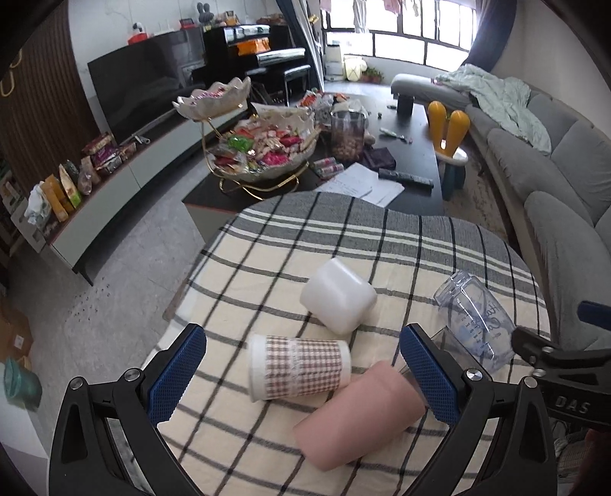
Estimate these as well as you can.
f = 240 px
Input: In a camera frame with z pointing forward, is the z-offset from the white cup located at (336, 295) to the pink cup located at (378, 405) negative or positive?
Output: negative
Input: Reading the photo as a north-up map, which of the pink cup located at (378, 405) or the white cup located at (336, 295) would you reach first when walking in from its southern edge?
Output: the pink cup
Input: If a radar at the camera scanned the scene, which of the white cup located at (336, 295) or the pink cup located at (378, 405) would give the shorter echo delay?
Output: the pink cup
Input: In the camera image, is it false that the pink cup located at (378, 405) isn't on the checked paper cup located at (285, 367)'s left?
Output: no
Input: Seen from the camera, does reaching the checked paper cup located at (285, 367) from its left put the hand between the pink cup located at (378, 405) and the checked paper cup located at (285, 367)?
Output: no
